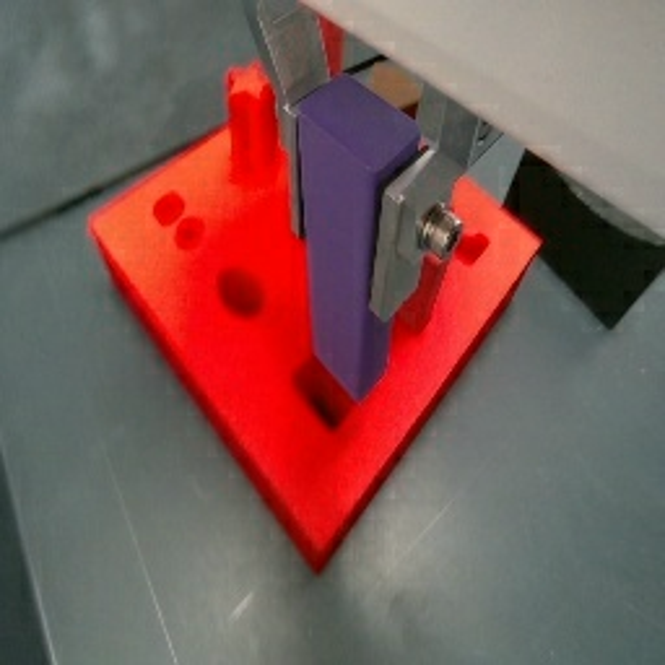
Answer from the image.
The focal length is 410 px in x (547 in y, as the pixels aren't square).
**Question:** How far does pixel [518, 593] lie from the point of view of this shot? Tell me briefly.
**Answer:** Roughly 23.9 cm.

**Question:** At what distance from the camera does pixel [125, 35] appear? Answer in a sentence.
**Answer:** It's about 35.1 cm away.

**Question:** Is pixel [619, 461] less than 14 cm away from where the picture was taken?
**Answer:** no

